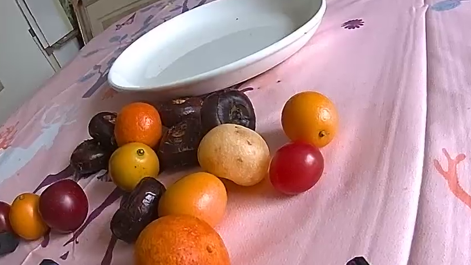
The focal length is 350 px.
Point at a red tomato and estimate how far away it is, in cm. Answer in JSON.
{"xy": [297, 165], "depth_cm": 17.8}
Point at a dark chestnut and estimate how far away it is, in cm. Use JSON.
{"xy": [136, 213], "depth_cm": 19.1}
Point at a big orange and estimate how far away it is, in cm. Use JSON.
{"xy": [182, 264], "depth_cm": 13.7}
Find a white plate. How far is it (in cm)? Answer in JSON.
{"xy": [220, 44], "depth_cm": 39.5}
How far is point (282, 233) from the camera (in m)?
0.17
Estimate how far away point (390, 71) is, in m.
0.23
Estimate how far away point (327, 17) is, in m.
0.35
